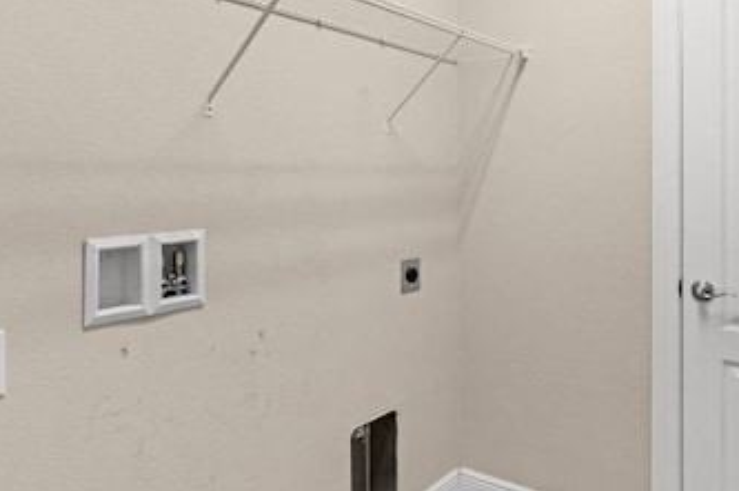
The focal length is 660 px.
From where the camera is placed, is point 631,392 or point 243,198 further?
point 631,392

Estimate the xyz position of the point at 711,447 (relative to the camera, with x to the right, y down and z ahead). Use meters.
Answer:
(1.03, 0.60, 1.96)

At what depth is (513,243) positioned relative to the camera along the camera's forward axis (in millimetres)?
2307

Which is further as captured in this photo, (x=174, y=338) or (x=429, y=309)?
(x=429, y=309)

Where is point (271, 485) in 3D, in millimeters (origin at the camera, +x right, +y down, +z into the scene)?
(-242, 606, 1788)

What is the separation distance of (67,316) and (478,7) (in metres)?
1.71

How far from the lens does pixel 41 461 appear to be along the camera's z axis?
1327 mm

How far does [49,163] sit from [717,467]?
195 cm

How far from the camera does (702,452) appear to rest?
1978mm

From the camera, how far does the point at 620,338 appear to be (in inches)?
82.5

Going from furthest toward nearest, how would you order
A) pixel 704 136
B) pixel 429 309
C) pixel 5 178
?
pixel 429 309 > pixel 704 136 > pixel 5 178

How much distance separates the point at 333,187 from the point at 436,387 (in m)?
0.89

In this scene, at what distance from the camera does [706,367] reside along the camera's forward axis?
6.36ft

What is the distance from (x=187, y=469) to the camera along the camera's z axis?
1.58 meters

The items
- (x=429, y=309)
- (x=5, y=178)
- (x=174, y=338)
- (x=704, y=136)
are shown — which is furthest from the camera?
(x=429, y=309)

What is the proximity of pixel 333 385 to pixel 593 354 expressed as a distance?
0.86m

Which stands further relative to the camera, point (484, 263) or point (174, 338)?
point (484, 263)

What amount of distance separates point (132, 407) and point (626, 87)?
1.64 m

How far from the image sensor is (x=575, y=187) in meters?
2.14

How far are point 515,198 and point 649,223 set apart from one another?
470 millimetres

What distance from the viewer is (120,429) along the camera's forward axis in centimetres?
145

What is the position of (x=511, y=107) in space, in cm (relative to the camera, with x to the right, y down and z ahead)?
(51, -49, 226)

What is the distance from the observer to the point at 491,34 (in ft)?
7.55
